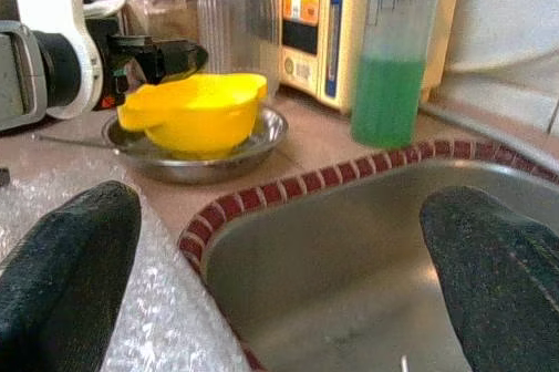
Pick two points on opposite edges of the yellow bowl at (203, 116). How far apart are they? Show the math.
Actual span ≈ 11.0 cm
Endpoints: (118, 116), (256, 116)
Apparent span = 256 - 118 = 138 px
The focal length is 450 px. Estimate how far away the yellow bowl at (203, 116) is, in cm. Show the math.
Distance = focal length * actual span / apparent span = 450 * 11.0 / 138 = 35.9 cm
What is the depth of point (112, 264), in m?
0.082
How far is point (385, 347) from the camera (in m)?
0.401
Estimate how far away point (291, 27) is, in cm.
48.4
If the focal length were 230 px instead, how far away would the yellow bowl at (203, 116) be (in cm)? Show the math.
Distance = focal length * actual span / apparent span = 230 * 11.0 / 138 = 18.3 cm
